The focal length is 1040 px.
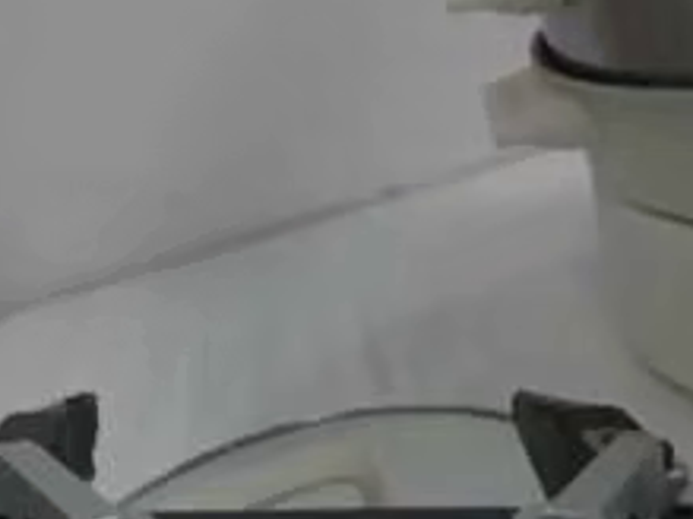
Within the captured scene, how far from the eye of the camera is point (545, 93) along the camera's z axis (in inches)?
17.60

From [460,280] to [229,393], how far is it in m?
0.156

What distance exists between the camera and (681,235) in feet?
1.362

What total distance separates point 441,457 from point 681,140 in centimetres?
17.4

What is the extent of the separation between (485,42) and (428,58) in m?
0.043

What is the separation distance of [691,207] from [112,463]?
0.309m

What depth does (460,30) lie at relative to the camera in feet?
2.473

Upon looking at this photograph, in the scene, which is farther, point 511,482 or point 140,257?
point 140,257

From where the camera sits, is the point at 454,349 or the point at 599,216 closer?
the point at 599,216

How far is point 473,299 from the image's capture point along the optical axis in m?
0.604

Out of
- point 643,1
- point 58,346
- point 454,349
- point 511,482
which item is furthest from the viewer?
point 58,346

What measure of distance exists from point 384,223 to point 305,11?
163 millimetres

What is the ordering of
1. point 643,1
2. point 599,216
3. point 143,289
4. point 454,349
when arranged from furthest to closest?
1. point 143,289
2. point 454,349
3. point 599,216
4. point 643,1

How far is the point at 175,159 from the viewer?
77.0 cm

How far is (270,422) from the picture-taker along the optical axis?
0.536 meters

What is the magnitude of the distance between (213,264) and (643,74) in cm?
43.0

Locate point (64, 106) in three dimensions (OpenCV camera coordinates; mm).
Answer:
(-209, -113, 749)

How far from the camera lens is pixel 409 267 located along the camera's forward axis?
670 millimetres

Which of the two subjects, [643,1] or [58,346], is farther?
[58,346]

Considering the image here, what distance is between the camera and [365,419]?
1.683ft

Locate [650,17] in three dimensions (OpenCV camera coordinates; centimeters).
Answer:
(10.8, -8.7, 37.6)

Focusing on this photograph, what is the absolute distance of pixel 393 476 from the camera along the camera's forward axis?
46.7 centimetres

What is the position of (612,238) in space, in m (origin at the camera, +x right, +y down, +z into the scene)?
(0.116, -0.010, 0.473)
